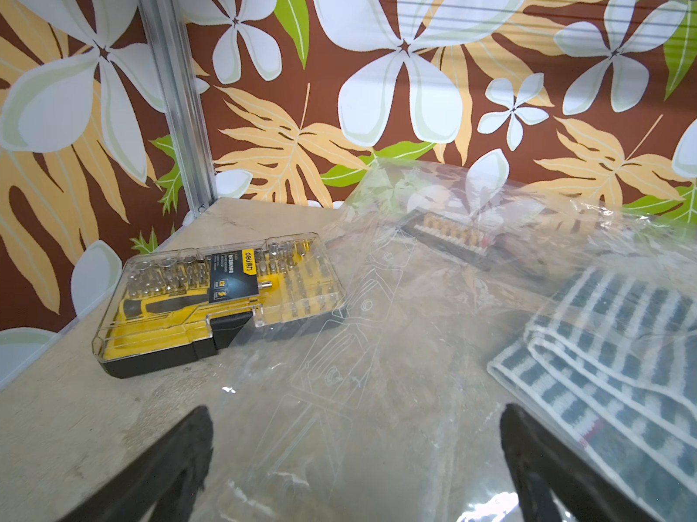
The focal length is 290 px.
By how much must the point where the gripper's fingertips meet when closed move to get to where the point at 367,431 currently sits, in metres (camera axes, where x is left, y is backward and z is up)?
(-0.009, -0.112, -0.064)

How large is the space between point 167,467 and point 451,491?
0.174 meters

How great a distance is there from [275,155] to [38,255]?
0.311 meters

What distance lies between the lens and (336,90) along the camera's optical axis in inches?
16.89

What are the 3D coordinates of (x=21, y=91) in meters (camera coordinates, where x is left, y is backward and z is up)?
(0.284, -0.265, 0.139)

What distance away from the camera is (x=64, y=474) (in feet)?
0.609

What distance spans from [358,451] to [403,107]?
0.414 metres

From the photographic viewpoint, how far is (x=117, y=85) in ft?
1.167

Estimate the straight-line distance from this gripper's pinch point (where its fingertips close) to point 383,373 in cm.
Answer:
15.5

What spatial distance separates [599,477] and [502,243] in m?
0.367

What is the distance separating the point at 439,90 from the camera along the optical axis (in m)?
0.411

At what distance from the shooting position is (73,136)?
31.3 cm

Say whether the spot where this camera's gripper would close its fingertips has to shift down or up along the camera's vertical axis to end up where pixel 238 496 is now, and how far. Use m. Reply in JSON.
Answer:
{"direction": "down", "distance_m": 0.082}

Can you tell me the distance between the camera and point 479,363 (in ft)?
0.838

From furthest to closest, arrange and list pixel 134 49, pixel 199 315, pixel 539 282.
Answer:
pixel 134 49, pixel 539 282, pixel 199 315

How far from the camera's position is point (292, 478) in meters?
0.185

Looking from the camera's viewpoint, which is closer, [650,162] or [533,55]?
[533,55]

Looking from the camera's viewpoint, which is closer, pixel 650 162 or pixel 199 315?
pixel 199 315

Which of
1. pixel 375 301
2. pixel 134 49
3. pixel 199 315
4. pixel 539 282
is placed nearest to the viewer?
pixel 199 315

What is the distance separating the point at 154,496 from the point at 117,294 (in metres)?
0.245

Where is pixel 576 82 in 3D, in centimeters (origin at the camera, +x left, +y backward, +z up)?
(-31.5, -38.5, 23.0)

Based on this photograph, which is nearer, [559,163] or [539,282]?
[539,282]

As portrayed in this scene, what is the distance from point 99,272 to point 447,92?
501 mm

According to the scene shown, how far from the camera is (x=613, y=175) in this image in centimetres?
44.1

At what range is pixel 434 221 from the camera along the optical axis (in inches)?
16.70

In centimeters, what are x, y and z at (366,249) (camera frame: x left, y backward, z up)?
(-2.5, -39.2, 1.5)

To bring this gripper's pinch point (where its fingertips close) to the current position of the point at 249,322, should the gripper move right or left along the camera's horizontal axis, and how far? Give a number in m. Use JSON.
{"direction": "left", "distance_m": 0.085}
